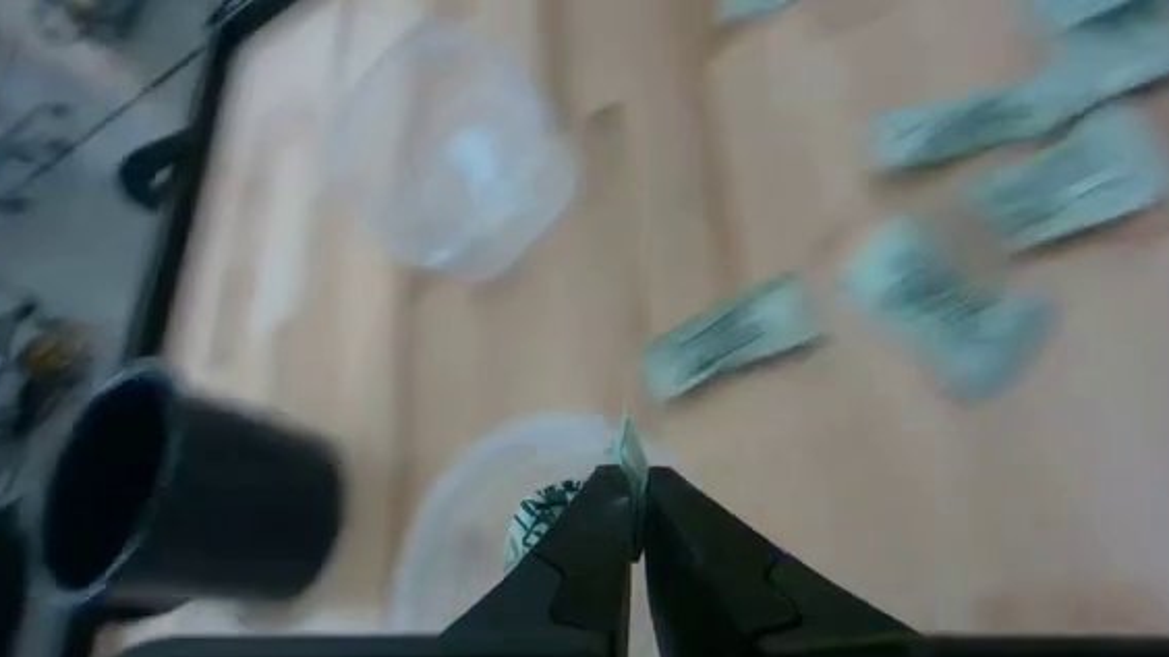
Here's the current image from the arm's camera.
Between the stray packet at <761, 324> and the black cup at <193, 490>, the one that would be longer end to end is the black cup.
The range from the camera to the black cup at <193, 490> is 25.2 cm.
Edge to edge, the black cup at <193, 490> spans 8.3 cm.
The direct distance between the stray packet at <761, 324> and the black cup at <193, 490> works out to 21.9 cm.
